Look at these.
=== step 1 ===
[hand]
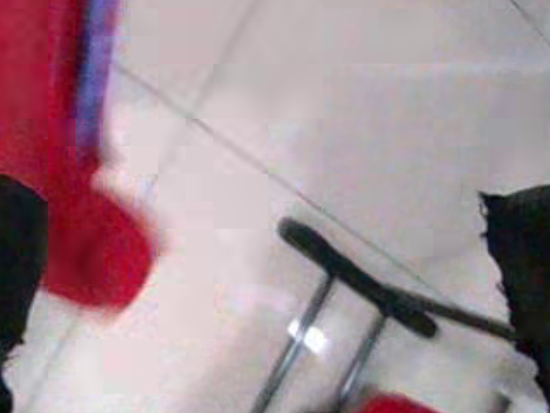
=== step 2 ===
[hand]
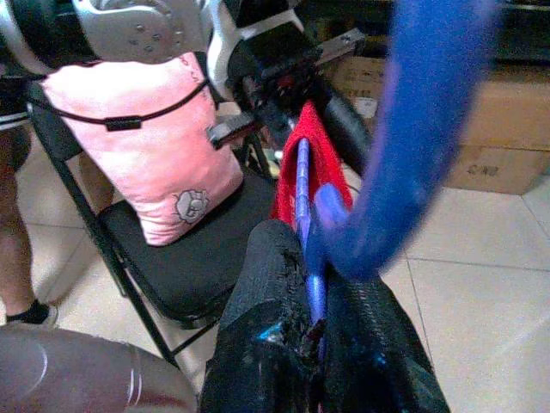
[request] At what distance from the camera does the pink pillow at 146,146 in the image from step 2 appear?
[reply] About 0.637 metres.
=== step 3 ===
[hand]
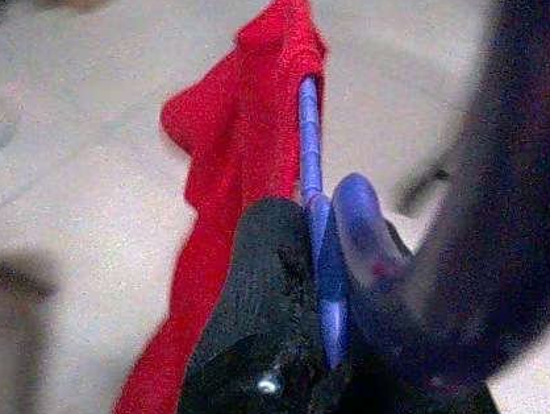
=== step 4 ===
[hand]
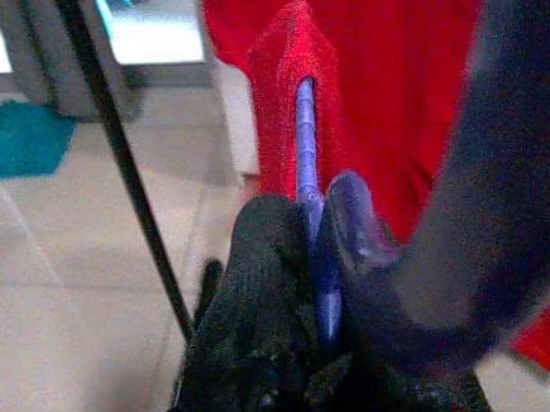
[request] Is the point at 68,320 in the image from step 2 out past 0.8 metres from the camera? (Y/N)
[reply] Y.
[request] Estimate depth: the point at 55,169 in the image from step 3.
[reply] About 1.047 metres.
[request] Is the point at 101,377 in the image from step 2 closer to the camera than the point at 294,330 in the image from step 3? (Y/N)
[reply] N.
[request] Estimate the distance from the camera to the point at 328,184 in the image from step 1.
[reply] About 1.088 metres.
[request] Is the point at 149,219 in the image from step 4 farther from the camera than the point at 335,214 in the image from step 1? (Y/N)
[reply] N.
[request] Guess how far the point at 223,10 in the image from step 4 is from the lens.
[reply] About 0.479 metres.
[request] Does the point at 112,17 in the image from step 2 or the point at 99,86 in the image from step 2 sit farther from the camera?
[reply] The point at 99,86 in the image from step 2.
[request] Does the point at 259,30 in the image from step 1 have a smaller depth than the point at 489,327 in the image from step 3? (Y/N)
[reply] N.
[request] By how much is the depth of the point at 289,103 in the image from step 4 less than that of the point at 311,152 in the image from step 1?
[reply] 0.920 metres.
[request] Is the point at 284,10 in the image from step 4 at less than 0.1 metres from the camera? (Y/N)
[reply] N.
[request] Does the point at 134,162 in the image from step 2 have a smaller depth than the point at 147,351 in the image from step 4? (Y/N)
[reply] Y.
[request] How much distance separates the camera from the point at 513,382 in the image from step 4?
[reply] About 0.832 metres.
